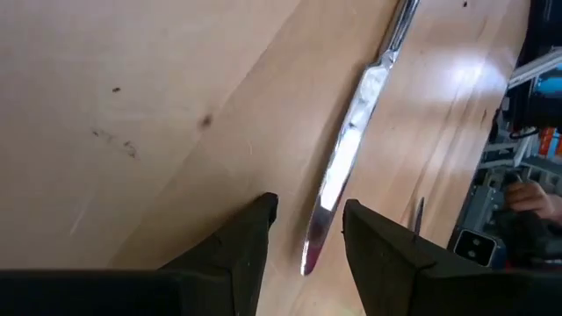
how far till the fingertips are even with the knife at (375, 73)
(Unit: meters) 0.042 m
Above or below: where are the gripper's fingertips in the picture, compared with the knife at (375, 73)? below
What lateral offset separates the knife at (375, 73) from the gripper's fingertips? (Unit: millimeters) 33 mm right
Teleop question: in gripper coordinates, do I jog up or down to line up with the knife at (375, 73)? up
